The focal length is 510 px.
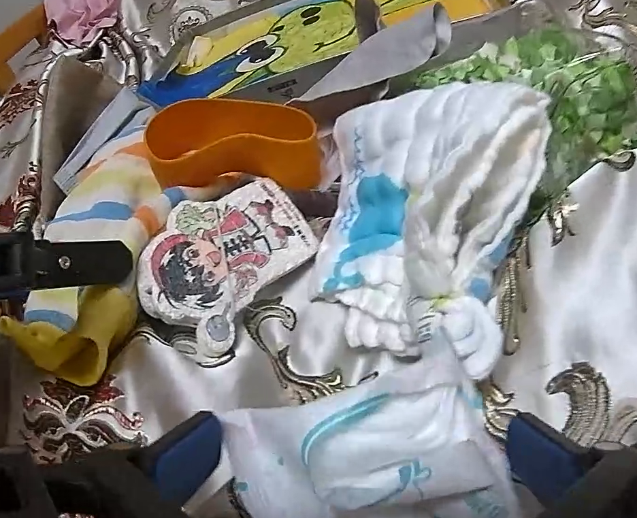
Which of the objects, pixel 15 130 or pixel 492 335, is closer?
pixel 492 335

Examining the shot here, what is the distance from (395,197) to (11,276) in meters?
0.16

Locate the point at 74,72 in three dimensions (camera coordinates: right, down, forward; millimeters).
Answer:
(-176, -135, 315)

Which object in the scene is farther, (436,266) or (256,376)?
(256,376)

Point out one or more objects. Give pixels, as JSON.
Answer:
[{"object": "white cloth", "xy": [393, 470]}]

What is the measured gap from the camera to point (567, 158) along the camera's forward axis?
206mm

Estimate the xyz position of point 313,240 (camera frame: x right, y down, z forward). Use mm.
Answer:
(-3, -10, 270)

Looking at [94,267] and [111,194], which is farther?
[111,194]

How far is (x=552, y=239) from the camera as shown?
0.650 feet

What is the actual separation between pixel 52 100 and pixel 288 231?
20.0 centimetres

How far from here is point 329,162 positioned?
0.28m

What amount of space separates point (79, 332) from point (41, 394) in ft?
0.13

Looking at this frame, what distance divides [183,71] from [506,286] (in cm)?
47.6

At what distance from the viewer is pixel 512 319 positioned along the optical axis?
190 mm

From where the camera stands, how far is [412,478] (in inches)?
5.03

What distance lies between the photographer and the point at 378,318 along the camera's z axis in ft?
0.69

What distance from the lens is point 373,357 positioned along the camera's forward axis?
0.22 meters

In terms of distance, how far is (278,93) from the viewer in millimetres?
372
